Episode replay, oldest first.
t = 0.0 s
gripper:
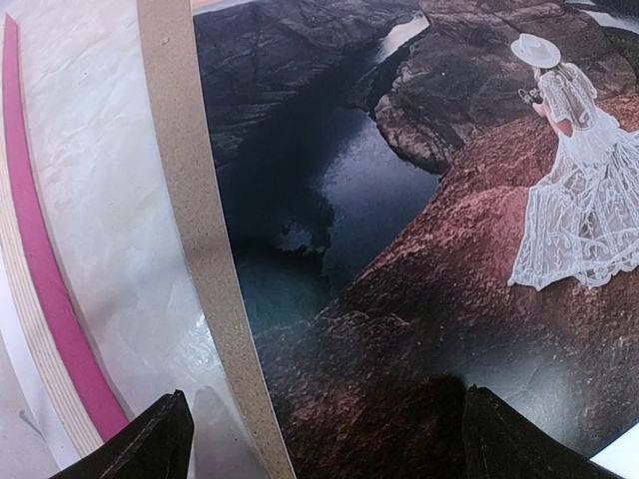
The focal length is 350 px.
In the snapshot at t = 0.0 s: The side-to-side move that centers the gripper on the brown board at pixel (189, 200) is 1.9 inches left.
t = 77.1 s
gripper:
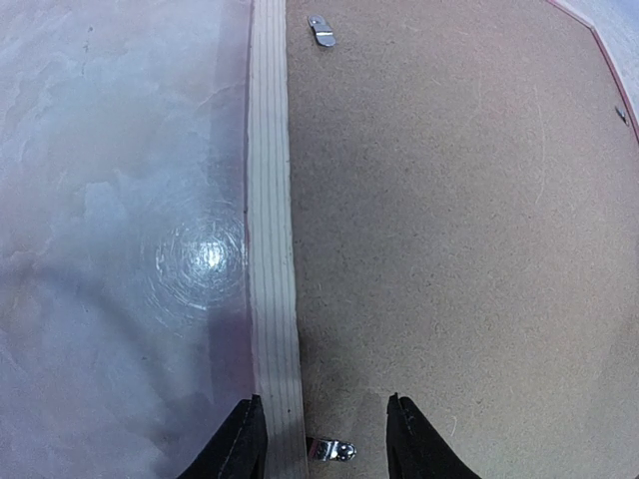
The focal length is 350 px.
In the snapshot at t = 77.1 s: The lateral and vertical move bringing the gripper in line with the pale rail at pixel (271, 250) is 0.7 inches left and 1.3 inches up.
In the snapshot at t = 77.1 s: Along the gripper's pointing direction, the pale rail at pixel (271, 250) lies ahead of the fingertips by 1.6 inches.
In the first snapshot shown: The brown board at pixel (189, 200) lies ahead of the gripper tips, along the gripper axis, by 2.1 inches.
